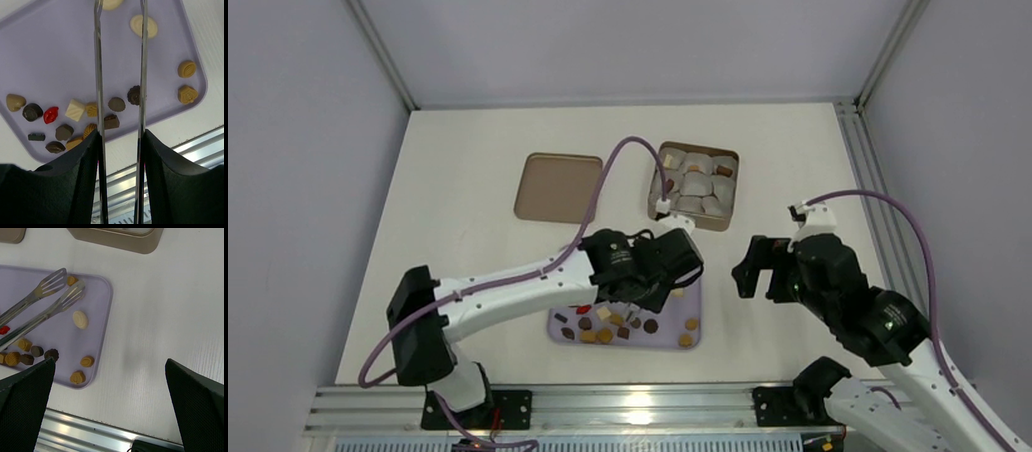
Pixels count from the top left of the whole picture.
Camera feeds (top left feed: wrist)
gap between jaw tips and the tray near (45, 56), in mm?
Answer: 188 millimetres.
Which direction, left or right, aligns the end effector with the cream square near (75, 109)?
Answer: Left.
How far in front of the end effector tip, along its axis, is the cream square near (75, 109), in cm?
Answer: 9.7 centimetres.
